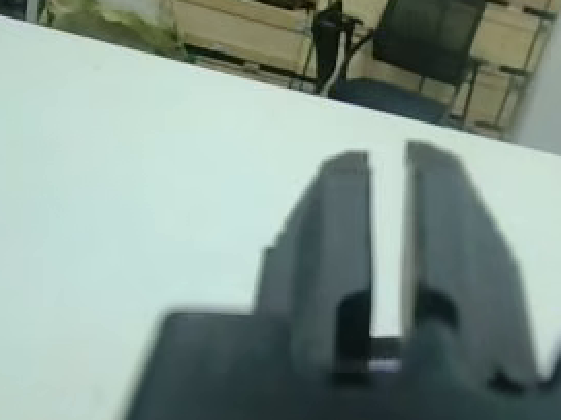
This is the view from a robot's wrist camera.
Camera-to-spot at pixel (227, 44) range? Roughly is fine. Reply in plain English. The depth is 2.8 m.
Estimate the camera's range to the spot at pixel (48, 149). Roughly is fine. Reply in plain English. It's 0.4 m away.
From the camera, how far is the spot at pixel (320, 54)? Roughly is fine. Reply in plain English. Estimated at 2.6 m.
Which is closer to where the photo was taken from, the spot at pixel (427, 31) or the spot at pixel (106, 270)? Reply in plain English. The spot at pixel (106, 270), it seems.
Checking: how far is the spot at pixel (518, 118) from my camera right now? Roughly is fine. Reply in plain English. Looks like 2.9 m.
depth of the spot at pixel (234, 221)
Roughly is fine. Reply in plain English. 0.3 m or so.
